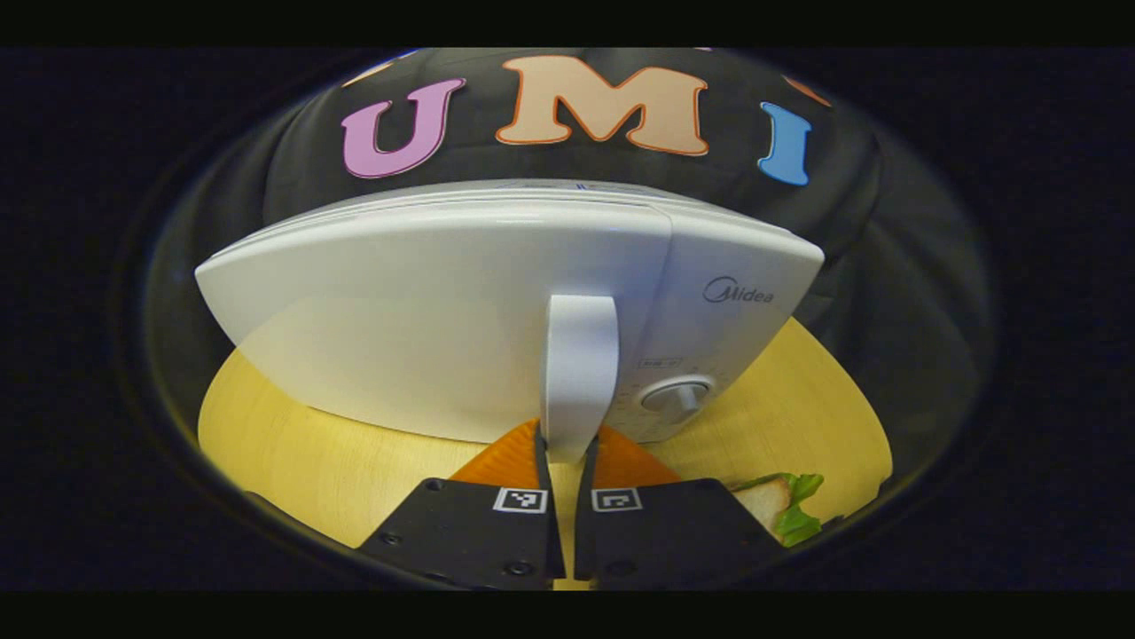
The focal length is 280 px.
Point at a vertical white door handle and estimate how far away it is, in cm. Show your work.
Pixel: (581, 355)
Endpoints: (544, 377), (617, 380)
Size in pixels = sqrt((617 - 544)**2 + (380 - 377)**2) = 73 px
True size ~ 2.5 cm
Depth = focal length * true size / size in pixels = 280 * 2.5 / 73 = 9.6 cm
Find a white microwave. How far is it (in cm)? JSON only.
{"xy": [426, 329], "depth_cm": 11.9}
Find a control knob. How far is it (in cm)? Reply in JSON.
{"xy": [678, 395], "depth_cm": 14.6}
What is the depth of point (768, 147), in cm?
33.2
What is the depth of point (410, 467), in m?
0.190
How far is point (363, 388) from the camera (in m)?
0.161
